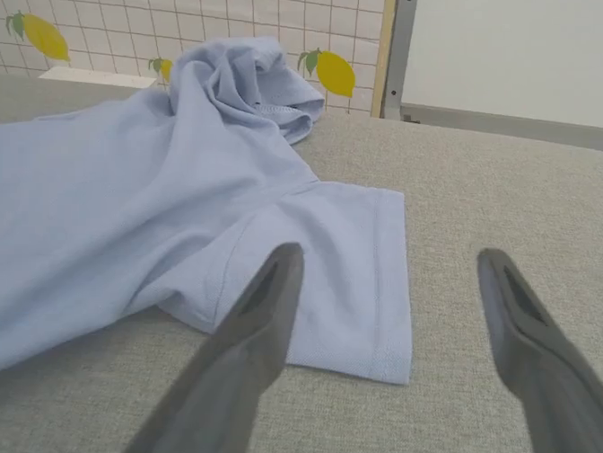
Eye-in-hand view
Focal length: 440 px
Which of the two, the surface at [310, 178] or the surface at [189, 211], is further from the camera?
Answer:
The surface at [310, 178]
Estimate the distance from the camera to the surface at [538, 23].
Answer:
926 millimeters
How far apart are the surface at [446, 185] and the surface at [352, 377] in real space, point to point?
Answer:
190 millimeters
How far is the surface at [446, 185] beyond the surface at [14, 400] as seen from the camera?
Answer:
130 millimeters
